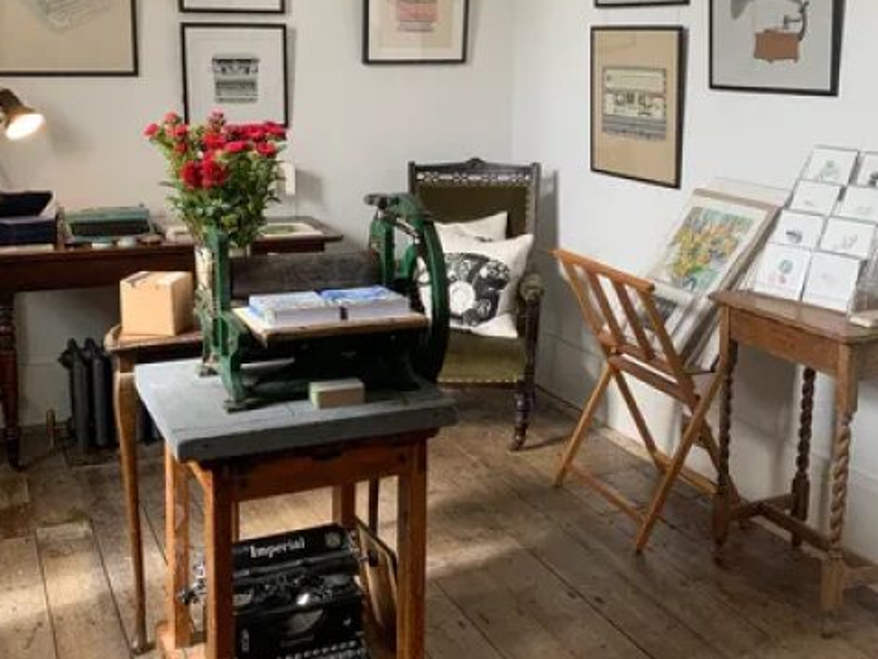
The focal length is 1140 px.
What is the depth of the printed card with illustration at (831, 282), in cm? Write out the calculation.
Opposite edges: (838, 255), (826, 309)
True size ≈ 15.9 cm
Size in pixels = √((838 − 826)² + (309 − 255)²) = 55 px
Distance from the camera = focal length × true size / size in pixels = 1140 × 15.9 / 55 = 329.6 cm
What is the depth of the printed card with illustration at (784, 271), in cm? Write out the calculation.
Opposite edges: (787, 245), (773, 297)
True size ≈ 16.2 cm
Size in pixels = √((787 − 773)² + (297 − 245)²) = 54 px
Distance from the camera = focal length × true size / size in pixels = 1140 × 16.2 / 54 = 342.0 cm
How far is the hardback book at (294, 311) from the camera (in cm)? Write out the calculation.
Opposite edges: (250, 311), (340, 306)
True size ≈ 19.5 cm
Size in pixels = √((340 − 250)² + (311 − 306)²) = 90 px
Distance from the camera = focal length × true size / size in pixels = 1140 × 19.5 / 90 = 247.0 cm
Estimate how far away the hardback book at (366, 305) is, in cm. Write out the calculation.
Opposite edges: (329, 304), (407, 297)
True size ≈ 17.4 cm
Size in pixels = √((407 − 329)² + (304 − 297)²) = 78 px
Distance from the camera = focal length × true size / size in pixels = 1140 × 17.4 / 78 = 254.3 cm
